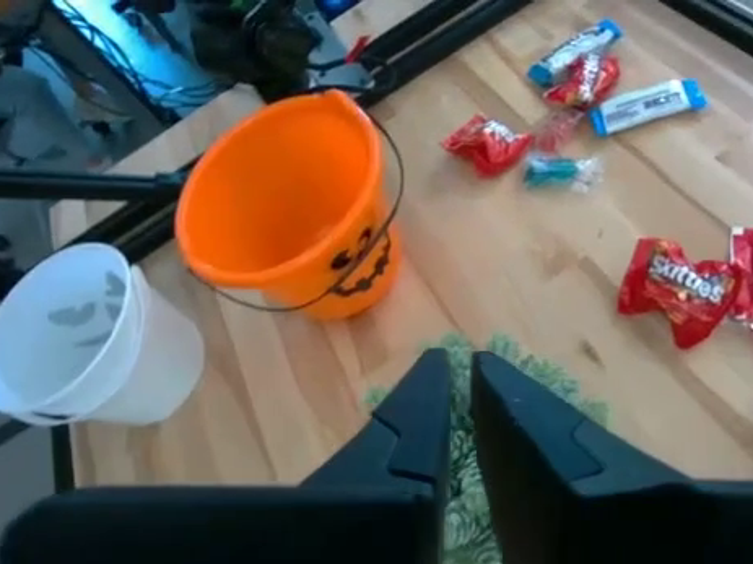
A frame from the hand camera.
**Question:** To keep a tool well away from the red packet located at (483, 140), on which side of the candy located at (690, 291) should it wait, left or right in the image?
**Answer:** Right.

**Question:** If the box drawn around the red packet located at (483, 140) is expanded until it covers the candy located at (690, 291) too, which vertical edge of the box stays where it was, the right or left one?
**Answer:** Left.

